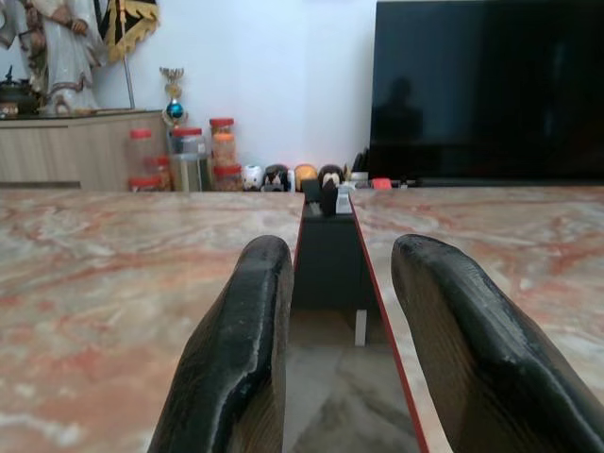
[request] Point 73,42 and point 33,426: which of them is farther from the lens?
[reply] Point 73,42.
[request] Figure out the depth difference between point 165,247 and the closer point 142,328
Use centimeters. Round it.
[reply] 20 centimeters.
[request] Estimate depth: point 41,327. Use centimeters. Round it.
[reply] 36 centimeters.
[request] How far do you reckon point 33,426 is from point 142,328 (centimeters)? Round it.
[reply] 12 centimeters.
